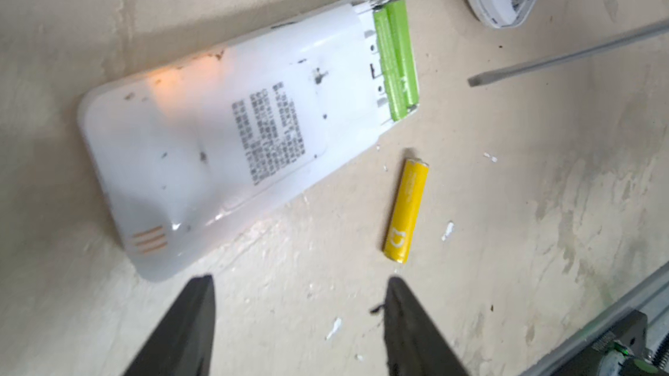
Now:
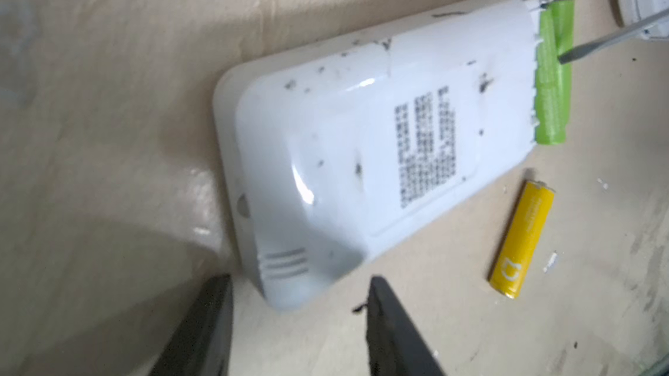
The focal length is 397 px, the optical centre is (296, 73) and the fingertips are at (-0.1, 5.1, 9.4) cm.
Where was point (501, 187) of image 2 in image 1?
[379, 165]
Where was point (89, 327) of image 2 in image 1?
out of view
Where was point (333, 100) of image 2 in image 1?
[170, 104]
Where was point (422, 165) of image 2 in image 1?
[269, 148]
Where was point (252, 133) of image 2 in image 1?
[99, 137]
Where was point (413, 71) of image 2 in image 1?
[245, 74]
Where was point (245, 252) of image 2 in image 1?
[119, 233]
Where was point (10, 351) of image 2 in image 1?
out of view
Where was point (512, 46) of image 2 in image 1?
[342, 43]
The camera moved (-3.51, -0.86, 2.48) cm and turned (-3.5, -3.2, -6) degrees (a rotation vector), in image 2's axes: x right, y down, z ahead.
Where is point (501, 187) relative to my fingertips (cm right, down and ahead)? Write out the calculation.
In image 1: (379, 165)
Lens distortion: small
Without the rotation = (379, 165) rotated by (3.5, 3.2, 6) degrees = (392, 150)
Parallax in x = 392 - 501 = -109 px
Pixels from centre = 392 - 296 = 96 px
Depth = (focal length * move right - pixels from centre * move ahead) / parallax = (397 * (-3.51) - 96 * 2.48) / (-109) = (-1393.47 - 238.08) / (-109) = -1631.55 / (-109) = 15.0 cm
Right of the camera ~ 7.8 cm
Down from the camera ~ 4.0 cm
From the fingertips = (right, down, depth) - fingertips = (7.8, 4.0, 15.0) - (-0.1, 5.1, 9.4) = (7.9, -1.1, 5.6) cm
Between the fingers? no
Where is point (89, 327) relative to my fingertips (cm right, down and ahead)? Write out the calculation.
In image 1: out of view, so can't triangulate
Estimated depth ~ 8.3 cm
Right of the camera ~ -4.3 cm
Down from the camera ~ 5.0 cm
From the fingertips = (right, down, depth) - fingertips = (-4.3, 5.0, 8.3) - (-0.1, 5.1, 9.4) = (-4.2, -0.1, -1.1) cm
Between the fingers? maybe
